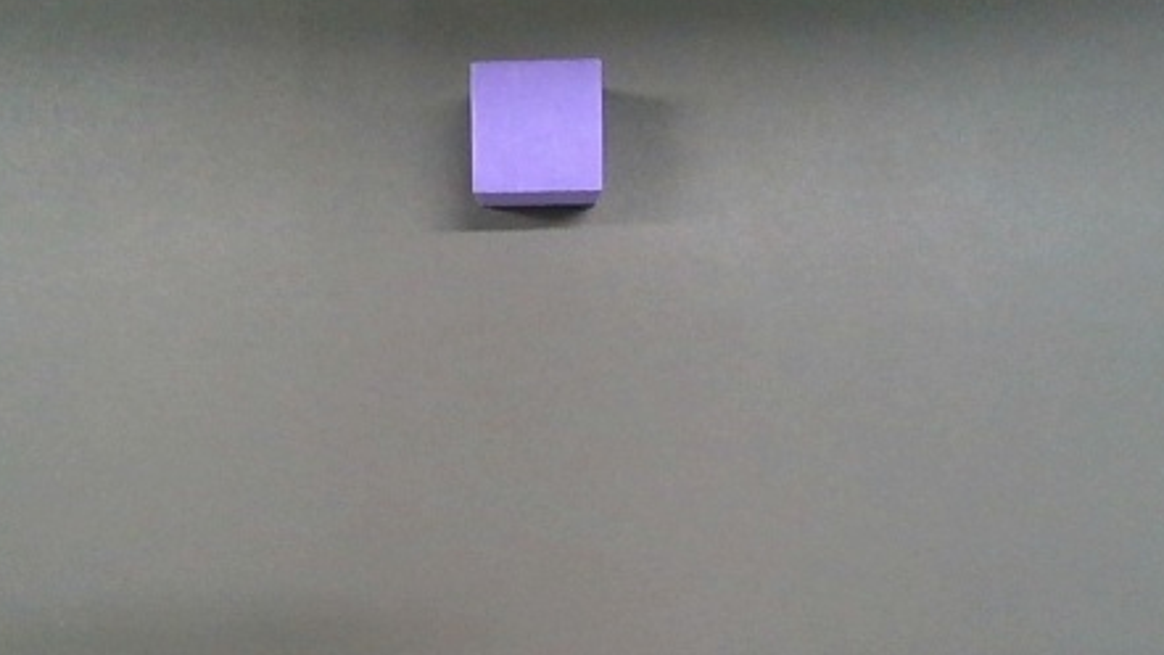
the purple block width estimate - 2.3 inches.
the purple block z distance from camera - 18.6 inches.
